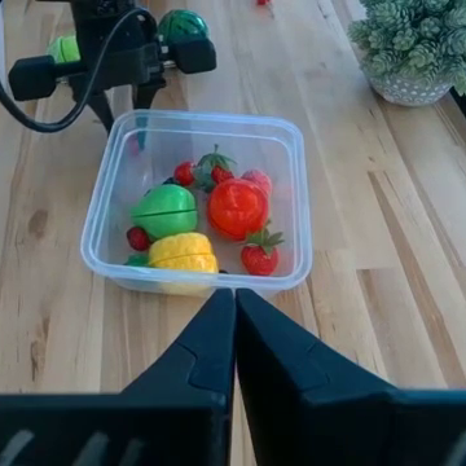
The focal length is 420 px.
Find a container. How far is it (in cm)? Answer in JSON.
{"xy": [157, 137], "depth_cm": 39.9}
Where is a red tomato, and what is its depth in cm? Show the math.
Location: (237, 202)
Opposite edges: (238, 179), (238, 240)
Size in the image = 240 - 179 = 61 px
Real size ≈ 5.3 cm
Depth = focal length · real size / size in the image = 420 · 5.3 / 61 = 36.5 cm
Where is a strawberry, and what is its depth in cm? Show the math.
Location: (260, 254)
Opposite edges: (243, 248), (278, 255)
Size in the image = √((278 - 243)² + (255 - 248)²) = 36 px
Real size ≈ 3.1 cm
Depth = focal length · real size / size in the image = 420 · 3.1 / 36 = 36.2 cm
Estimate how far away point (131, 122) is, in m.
0.383
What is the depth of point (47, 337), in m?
0.337
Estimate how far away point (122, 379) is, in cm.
31.9
